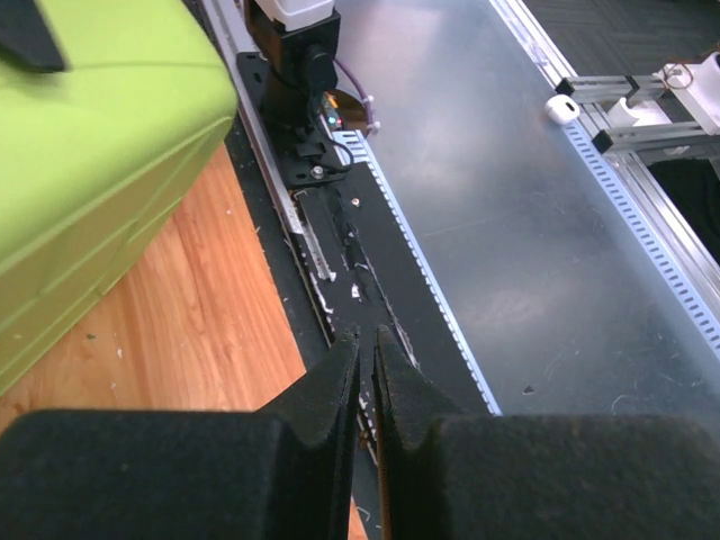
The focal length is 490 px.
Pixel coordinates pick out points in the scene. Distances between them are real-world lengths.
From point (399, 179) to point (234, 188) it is 17.8 centimetres.
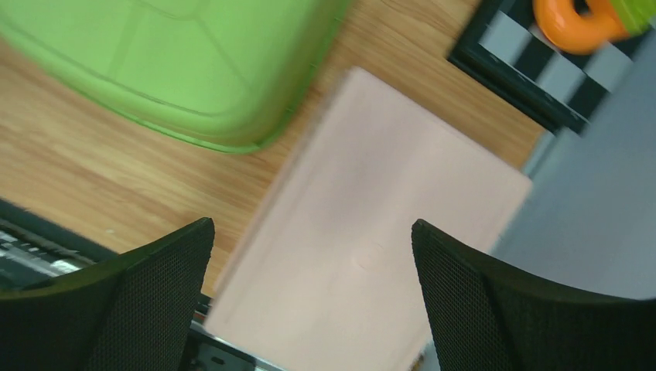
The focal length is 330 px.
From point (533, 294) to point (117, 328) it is 9.7 centimetres.
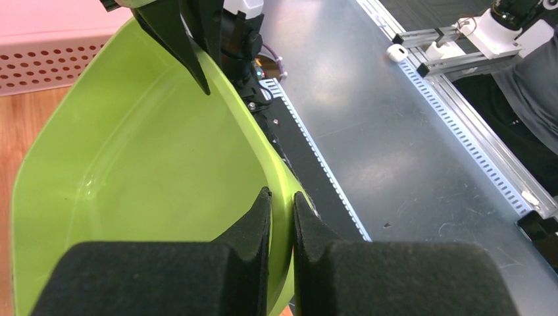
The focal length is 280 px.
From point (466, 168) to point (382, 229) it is 29.2 centimetres.
